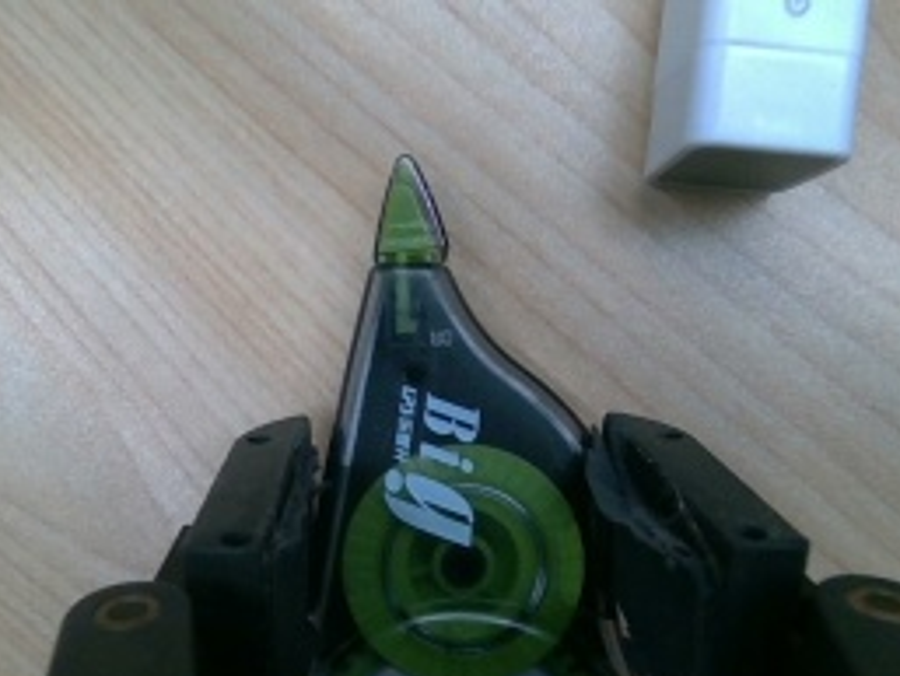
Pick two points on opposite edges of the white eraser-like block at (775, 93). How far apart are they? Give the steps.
Actual span ≈ 2.3 cm
Opposite edges: (657, 86), (857, 99)
Span in the image = √((857 - 657)² + (99 - 86)²) = 200 px
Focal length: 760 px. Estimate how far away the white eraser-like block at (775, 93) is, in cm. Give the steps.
Depth = focal length · actual span / span in the image = 760 · 2.3 / 200 = 8.7 cm
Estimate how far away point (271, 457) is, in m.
0.083
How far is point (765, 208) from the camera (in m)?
0.108
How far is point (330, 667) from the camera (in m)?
0.084
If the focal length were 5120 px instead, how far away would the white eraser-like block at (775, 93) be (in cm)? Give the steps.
Depth = focal length · actual span / span in the image = 5120 · 2.3 / 200 = 58.9 cm
